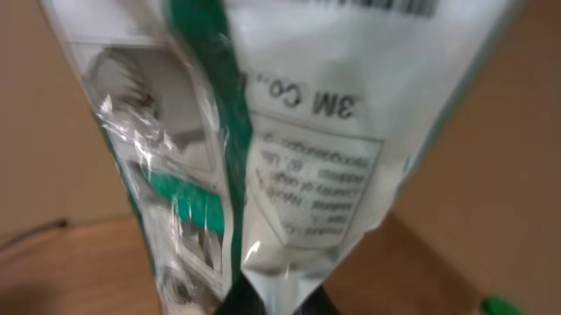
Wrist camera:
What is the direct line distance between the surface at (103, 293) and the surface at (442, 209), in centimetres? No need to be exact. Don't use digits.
Sixty-six centimetres.
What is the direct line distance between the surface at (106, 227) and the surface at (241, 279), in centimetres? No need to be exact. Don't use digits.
Forty-three centimetres.
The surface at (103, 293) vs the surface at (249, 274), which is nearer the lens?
The surface at (249, 274).
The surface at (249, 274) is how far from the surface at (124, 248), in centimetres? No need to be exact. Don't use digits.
Forty-one centimetres.
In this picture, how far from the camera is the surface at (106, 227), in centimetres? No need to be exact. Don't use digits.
Forty-two centimetres.
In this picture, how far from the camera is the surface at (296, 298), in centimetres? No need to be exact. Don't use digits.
Six centimetres.
